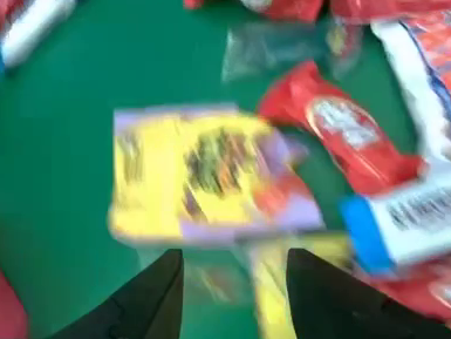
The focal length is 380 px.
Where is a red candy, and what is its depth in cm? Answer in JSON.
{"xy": [303, 101], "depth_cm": 19.1}
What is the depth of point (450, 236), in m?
0.157
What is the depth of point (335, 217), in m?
0.194
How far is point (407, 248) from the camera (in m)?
0.161
